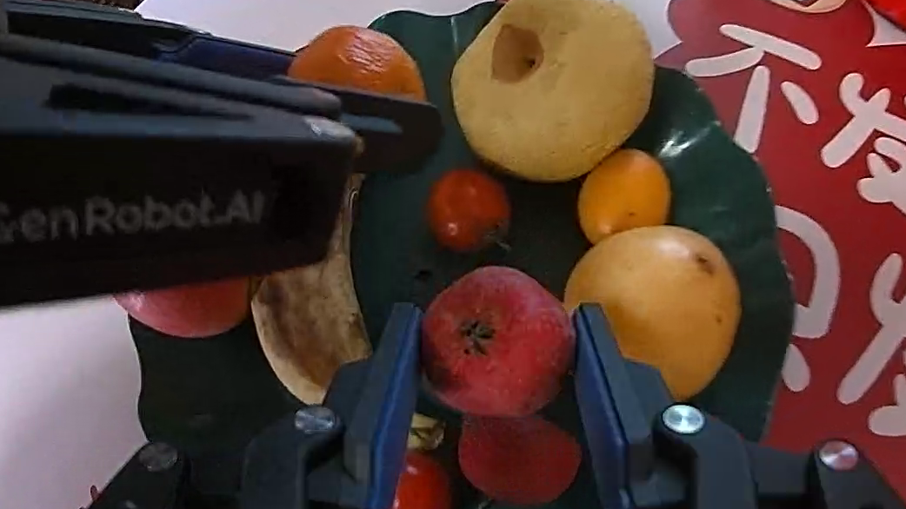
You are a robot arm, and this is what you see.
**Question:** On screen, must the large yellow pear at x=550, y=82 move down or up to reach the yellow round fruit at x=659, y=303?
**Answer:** down

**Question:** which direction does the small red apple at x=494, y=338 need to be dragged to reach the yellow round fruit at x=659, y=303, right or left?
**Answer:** right

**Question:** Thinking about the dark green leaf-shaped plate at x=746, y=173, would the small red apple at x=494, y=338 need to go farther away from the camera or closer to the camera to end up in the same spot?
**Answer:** farther

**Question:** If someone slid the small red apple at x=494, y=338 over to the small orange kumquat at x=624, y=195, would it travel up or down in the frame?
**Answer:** up

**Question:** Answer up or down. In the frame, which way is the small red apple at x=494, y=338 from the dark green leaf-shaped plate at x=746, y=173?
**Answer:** down

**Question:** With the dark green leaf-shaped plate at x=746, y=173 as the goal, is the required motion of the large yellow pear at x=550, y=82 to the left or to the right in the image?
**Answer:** right

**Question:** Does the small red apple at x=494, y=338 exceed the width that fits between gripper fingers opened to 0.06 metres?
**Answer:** No.

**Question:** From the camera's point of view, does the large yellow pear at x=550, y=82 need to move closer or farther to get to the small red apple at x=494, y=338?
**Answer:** closer

